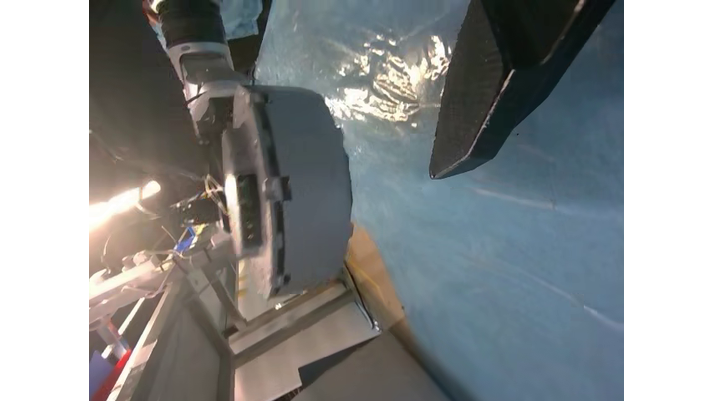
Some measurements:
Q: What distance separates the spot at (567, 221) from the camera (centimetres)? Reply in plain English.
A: Maybe 16.4 centimetres.
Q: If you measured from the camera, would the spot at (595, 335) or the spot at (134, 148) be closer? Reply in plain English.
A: The closer one is the spot at (134, 148).
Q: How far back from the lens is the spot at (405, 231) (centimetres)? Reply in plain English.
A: Roughly 39.0 centimetres from the viewpoint.
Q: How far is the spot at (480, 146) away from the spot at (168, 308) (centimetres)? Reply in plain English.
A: The distance is about 93.3 centimetres.
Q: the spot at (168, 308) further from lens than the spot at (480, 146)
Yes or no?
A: yes
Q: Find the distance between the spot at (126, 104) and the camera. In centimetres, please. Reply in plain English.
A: Approximately 7.1 centimetres.
